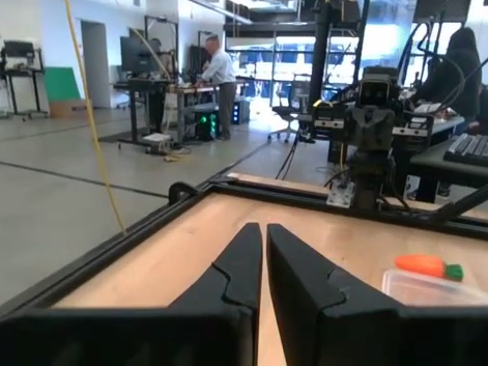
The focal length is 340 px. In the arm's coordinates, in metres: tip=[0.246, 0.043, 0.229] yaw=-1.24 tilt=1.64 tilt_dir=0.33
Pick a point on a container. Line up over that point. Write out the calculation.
Container: at (418, 289)
Spot straight below the gripper: below the image
Error right in the image ~ 0.236 m
Error up in the image ~ 0.276 m
Image right, in the arm's axes = (cos(yaw), sin(yaw)) = (cos(-1.24), sin(-1.24)) = (0.325, -0.946)
Image up, in the arm's axes = (-sin(yaw), cos(yaw)) = (0.946, 0.325)
Move = error right * image right + error up * image up = 0.236 * (0.325, -0.946) + 0.276 * (0.946, 0.325) = (0.338, -0.134) m
New position = tip + move = (0.246, 0.043) + (0.338, -0.134) = (0.584, -0.091) m
Length of the move = sqrt(0.338**2 + (-0.134)**2) = 0.364 m
Already lined up (within 0.02 m)? 0.364 >= 0.02, so no
